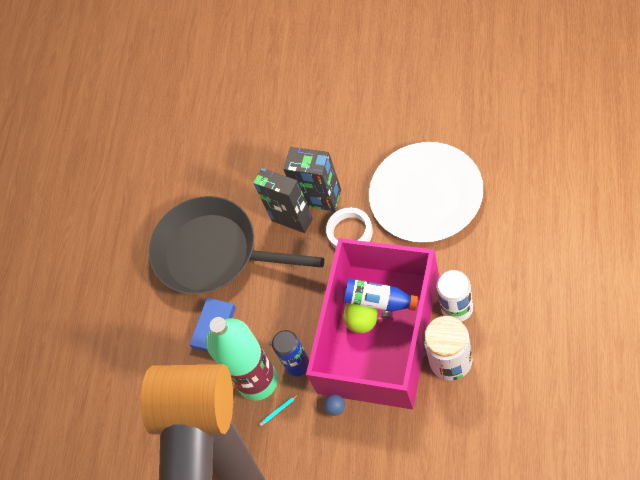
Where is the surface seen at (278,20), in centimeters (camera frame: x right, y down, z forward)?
(-10.3, -54.4, 261.3)

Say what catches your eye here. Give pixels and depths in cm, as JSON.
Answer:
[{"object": "pan", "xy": [208, 246], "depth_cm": 235.7}, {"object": "bottle", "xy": [378, 296], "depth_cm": 211.2}]

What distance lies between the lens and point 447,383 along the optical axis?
2120 mm

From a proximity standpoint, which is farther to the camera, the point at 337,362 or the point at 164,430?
the point at 337,362

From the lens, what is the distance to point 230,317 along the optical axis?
226.0 centimetres

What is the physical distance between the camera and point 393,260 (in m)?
2.195

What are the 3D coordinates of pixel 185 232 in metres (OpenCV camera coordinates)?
(-0.304, -0.017, 2.384)

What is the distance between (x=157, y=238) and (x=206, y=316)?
0.748 feet

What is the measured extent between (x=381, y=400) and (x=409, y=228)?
395mm

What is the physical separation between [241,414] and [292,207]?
1.455ft

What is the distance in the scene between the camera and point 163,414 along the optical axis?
1406mm

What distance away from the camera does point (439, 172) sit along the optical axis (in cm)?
233.5

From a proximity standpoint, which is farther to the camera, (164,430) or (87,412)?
(87,412)

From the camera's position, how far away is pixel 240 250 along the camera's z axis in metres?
2.338

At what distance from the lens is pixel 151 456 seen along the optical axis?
2165mm

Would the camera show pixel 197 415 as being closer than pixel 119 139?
Yes

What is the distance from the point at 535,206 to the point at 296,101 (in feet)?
2.044

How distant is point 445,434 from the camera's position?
6.807 feet
